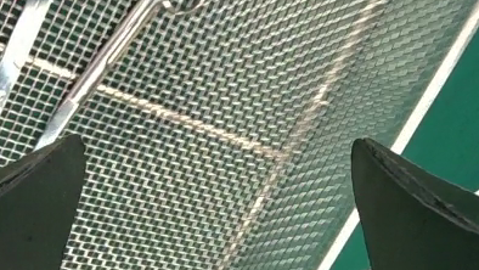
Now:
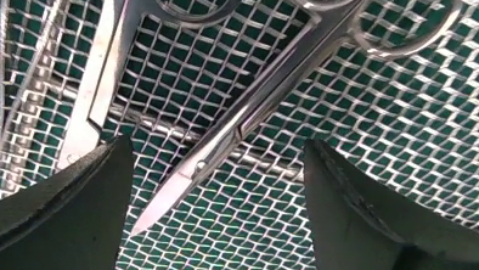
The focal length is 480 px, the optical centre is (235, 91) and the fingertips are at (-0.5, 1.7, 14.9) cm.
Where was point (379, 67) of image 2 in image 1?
[177, 23]
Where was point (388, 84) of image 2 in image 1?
[181, 34]
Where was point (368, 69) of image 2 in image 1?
[172, 26]
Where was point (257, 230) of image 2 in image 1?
[120, 160]
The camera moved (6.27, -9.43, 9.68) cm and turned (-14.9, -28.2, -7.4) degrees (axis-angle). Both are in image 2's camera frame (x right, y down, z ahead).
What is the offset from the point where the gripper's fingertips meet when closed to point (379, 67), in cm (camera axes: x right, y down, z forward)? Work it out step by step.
Match in image 1: (177, 23)
Lens distortion: small
Corrected for the turn = (177, 23) rotated by (14.9, 28.2, 7.4) degrees = (449, -116)
Shift in y = -116 - 67 = -183 px
Pixels from centre = -116 - 91 = -207 px
Depth = (focal length * move down - pixels from centre * move ahead) / shift = (480 * (-9.43) - (-207) * 9.68) / (-183) = (-4526.4 - (-2003.76)) / (-183) = -2522.64 / (-183) = 13.8 cm
Right of the camera = (x - centre x) * depth / focal length = (379 - 235) * 13.8 / 480 = 4.1 cm
Down from the camera = (y - centre y) * depth / focal length = (67 - 91) * 13.8 / 480 = -0.7 cm
From the fingertips = (right, down, depth) - fingertips = (4.1, -0.7, 13.8) - (-0.5, 1.7, 14.9) = (4.6, -2.4, -1.1) cm
Between the fingers? no
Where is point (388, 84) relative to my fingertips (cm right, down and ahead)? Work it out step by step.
Match in image 1: (181, 34)
Lens distortion: small
Corrected for the turn = (181, 34) rotated by (14.9, 28.2, 7.4) degrees = (451, -103)
Shift in y = -103 - 84 = -187 px
Pixels from centre = -103 - 91 = -194 px
Depth = (focal length * move down - pixels from centre * move ahead) / shift = (480 * (-9.43) - (-194) * 9.68) / (-187) = (-4526.4 - (-1877.92)) / (-187) = -2648.48 / (-187) = 14.2 cm
Right of the camera = (x - centre x) * depth / focal length = (388 - 235) * 14.2 / 480 = 4.5 cm
Down from the camera = (y - centre y) * depth / focal length = (84 - 91) * 14.2 / 480 = -0.2 cm
From the fingertips = (right, down, depth) - fingertips = (4.5, -0.2, 14.2) - (-0.5, 1.7, 14.9) = (5.0, -1.9, -0.7) cm
Between the fingers? no
